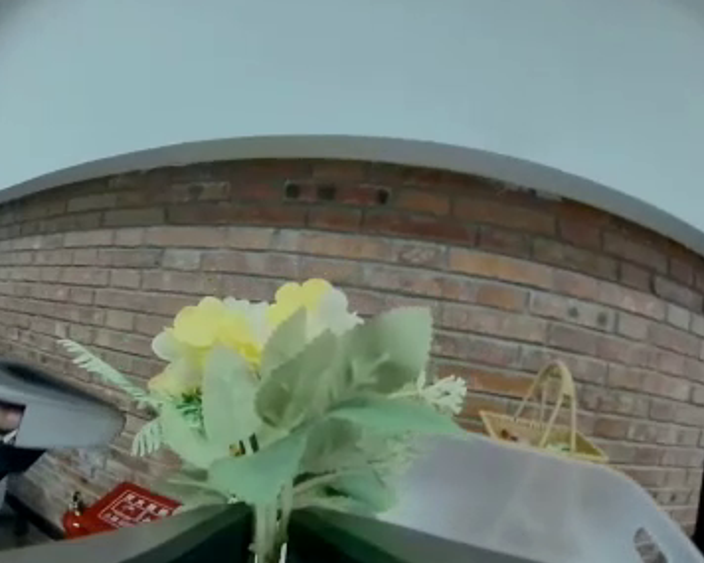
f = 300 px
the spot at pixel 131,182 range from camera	665 mm
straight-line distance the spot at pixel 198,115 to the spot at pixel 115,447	879 mm
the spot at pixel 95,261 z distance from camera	641 mm
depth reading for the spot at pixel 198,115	533 mm
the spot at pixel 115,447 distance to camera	568 mm
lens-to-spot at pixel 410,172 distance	640 mm
